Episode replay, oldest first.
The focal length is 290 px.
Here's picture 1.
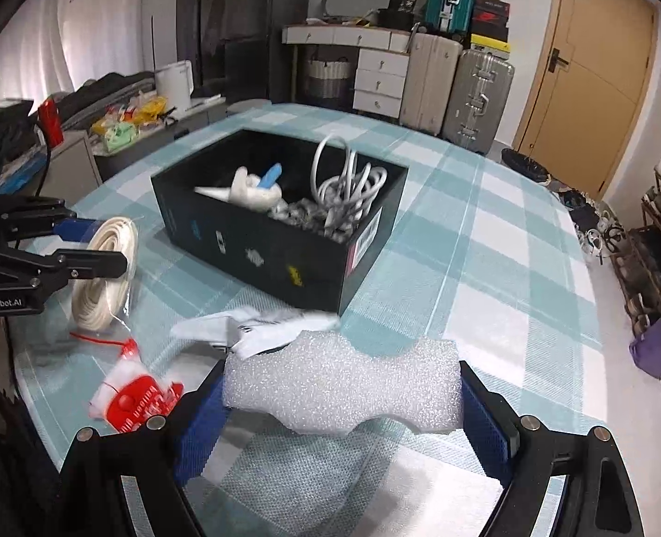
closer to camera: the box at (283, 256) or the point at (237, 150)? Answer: box at (283, 256)
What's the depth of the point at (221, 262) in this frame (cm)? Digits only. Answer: 21.1
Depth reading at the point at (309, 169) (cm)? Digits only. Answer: 25.5
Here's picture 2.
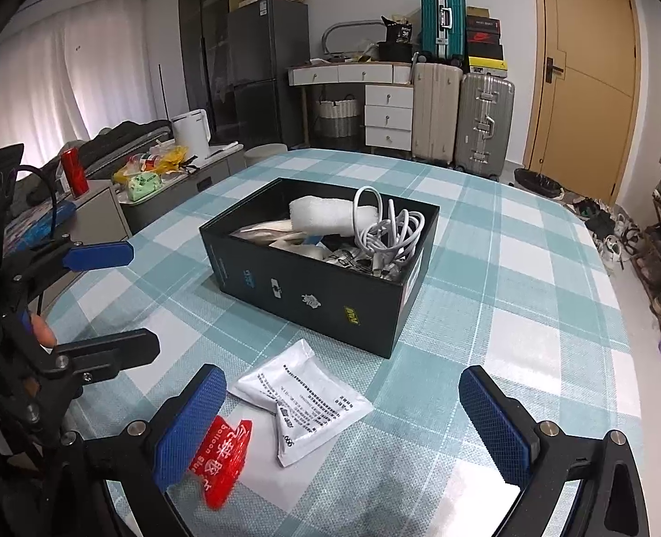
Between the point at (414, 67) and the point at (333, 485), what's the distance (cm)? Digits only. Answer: 202.2
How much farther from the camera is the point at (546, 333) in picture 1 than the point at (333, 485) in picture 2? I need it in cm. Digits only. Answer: 6.4
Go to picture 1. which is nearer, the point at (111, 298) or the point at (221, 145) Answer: point at (111, 298)
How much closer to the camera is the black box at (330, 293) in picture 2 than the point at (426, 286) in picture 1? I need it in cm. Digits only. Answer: 3.5
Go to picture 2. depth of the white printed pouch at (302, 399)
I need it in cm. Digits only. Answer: 17.1
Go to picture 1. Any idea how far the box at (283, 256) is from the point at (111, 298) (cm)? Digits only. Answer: 12.6
